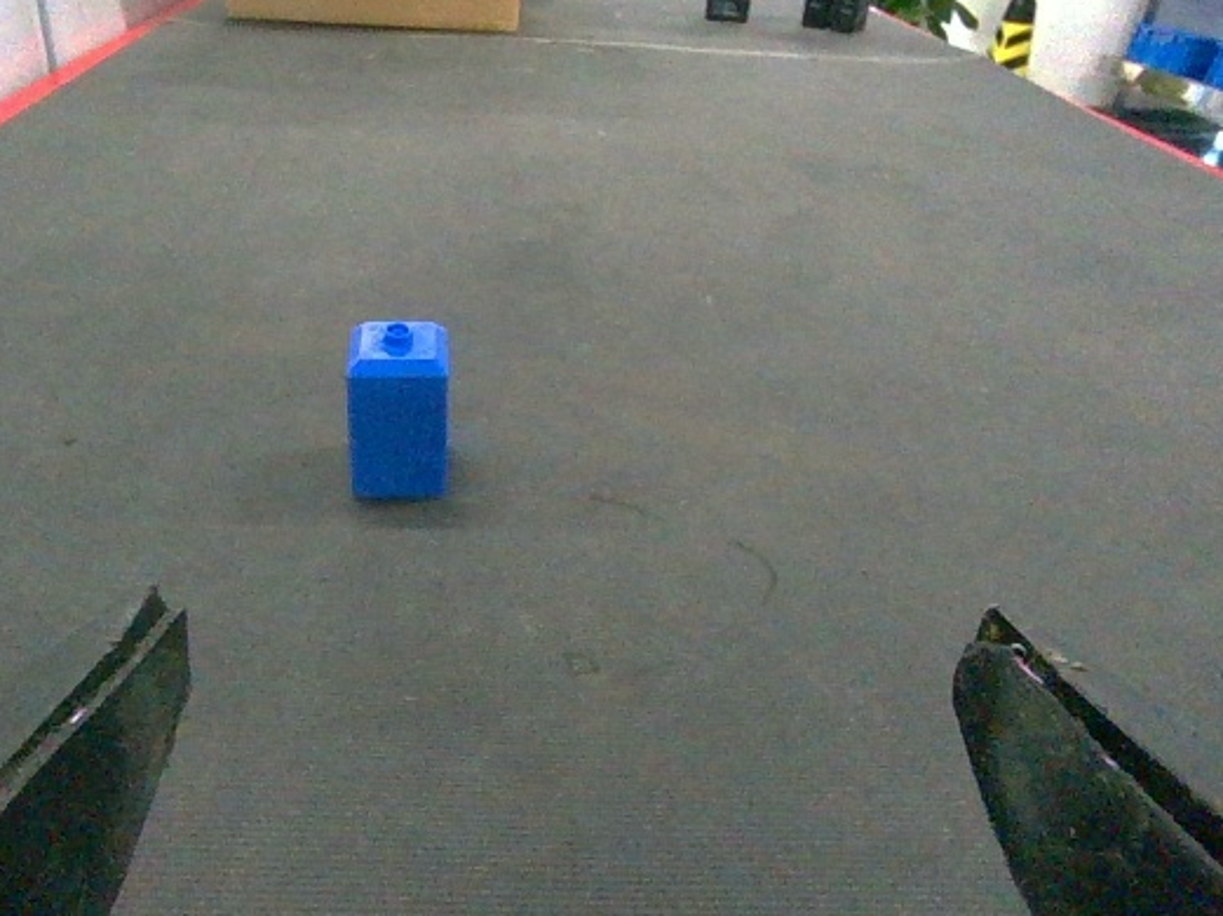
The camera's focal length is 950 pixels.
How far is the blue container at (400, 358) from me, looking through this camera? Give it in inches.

About 16.4 in.

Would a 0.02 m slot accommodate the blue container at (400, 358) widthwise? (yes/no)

No

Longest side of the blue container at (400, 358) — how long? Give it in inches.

3.2 in.

